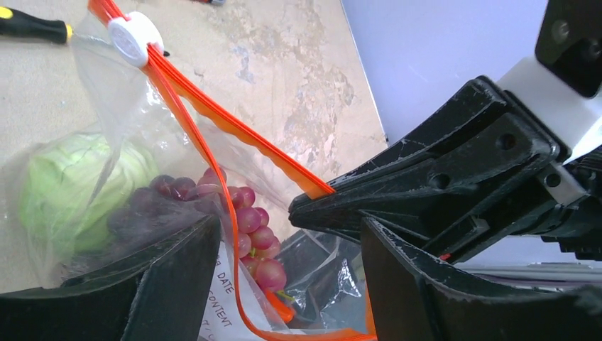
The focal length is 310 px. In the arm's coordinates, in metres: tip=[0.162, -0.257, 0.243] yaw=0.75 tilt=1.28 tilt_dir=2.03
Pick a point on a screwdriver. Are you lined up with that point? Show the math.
Screwdriver: at (21, 25)
Where the gripper would land if lowered vertically: (133, 247)
Offset right in the picture ≈ -0.126 m
Offset up in the picture ≈ 0.173 m
Picture right, in the arm's axes = (cos(yaw), sin(yaw)) = (cos(0.75), sin(0.75)) = (0.732, 0.682)
Picture up, in the arm's axes = (-sin(yaw), cos(yaw)) = (-0.682, 0.732)
Move = offset right × picture right + offset up × picture up = -0.126 × (0.732, 0.682) + 0.173 × (-0.682, 0.732) = (-0.210, 0.041) m
Goal = tip + move = (0.162, -0.257) + (-0.210, 0.041) = (-0.048, -0.216) m
Length of the move = √((-0.210)² + 0.041²) = 0.214 m
Lined up (within 0.02 m)? 0.214 ≥ 0.02, so no
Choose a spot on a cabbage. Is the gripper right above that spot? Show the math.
Cabbage: at (63, 223)
Where the gripper would land if lowered vertically: (133, 247)
Offset right in the picture ≈ -0.067 m
Offset up in the picture ≈ 0.010 m
Picture right, in the arm's axes = (cos(yaw), sin(yaw)) = (cos(0.75), sin(0.75)) = (0.732, 0.682)
Picture up, in the arm's axes = (-sin(yaw), cos(yaw)) = (-0.682, 0.732)
Move = offset right × picture right + offset up × picture up = -0.067 × (0.732, 0.682) + 0.010 × (-0.682, 0.732) = (-0.056, -0.038) m
Goal = tip + move = (0.162, -0.257) + (-0.056, -0.038) = (0.106, -0.295) m
Length of the move = √((-0.056)² + (-0.038)²) = 0.068 m
Lined up (within 0.02 m)? 0.068 ≥ 0.02, so no
